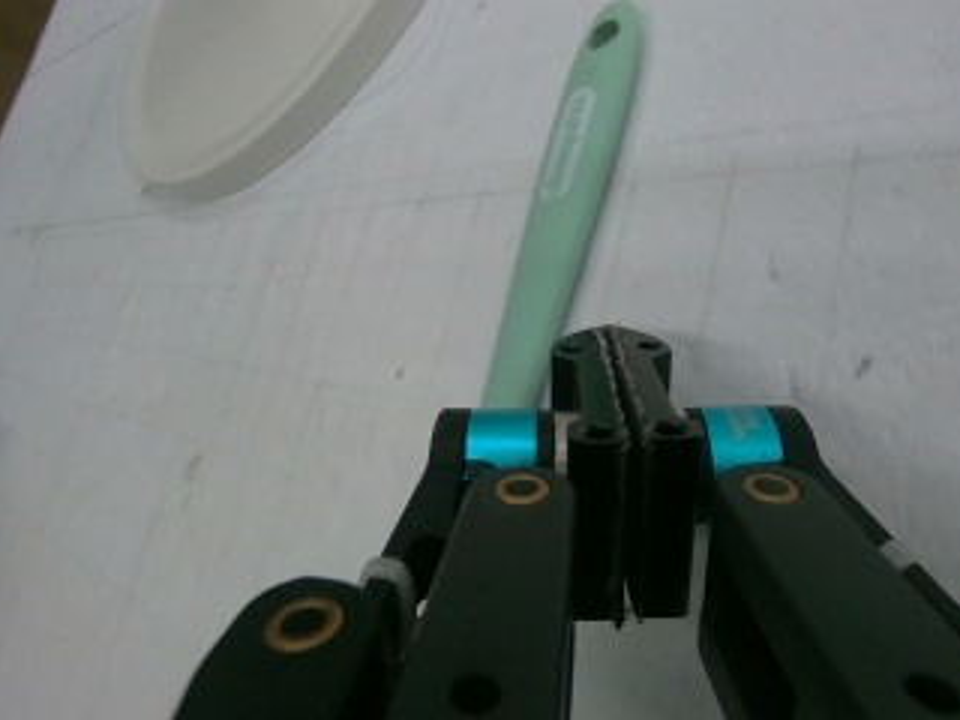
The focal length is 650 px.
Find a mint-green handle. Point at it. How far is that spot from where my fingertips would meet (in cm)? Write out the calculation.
Where the fingertips would meet: at (589, 396), depth ~ 11.2 cm
Mint-green handle: at (592, 112), depth ~ 12.7 cm
Forward = object depth - fingertip depth = 12.7 - 11.2 = 1.5 cm
Right of the fingertips ~ 0.2 cm
Down from the fingertips ~ -5.5 cm
Total distance = sqrt(forward**2 + right**2 + down**2) = sqrt(1.5**2 + 0.2**2 + (-5.5)**2) = 5.7 cm
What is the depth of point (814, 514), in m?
0.062
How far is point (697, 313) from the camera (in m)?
0.107
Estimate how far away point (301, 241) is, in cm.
18.5
